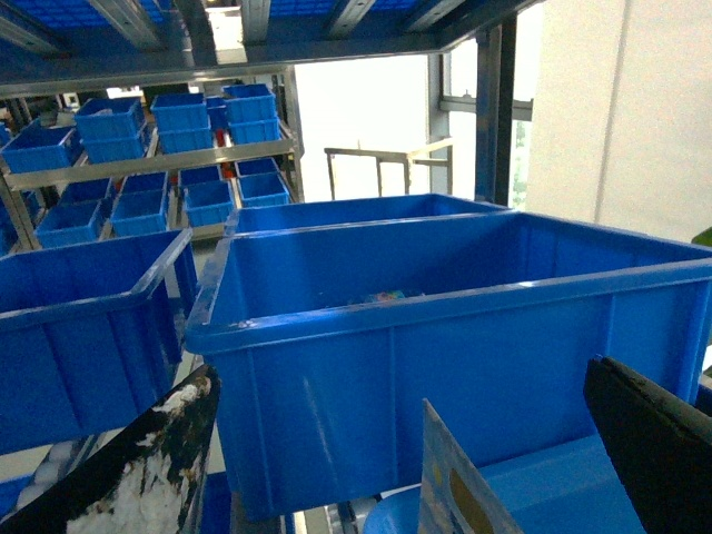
the blue bin located at (530, 295) side-to-side offset from the gripper axis - 11.9 centimetres right
fingertip approach offset of the blue bin located at (530, 295) - 21.7 centimetres
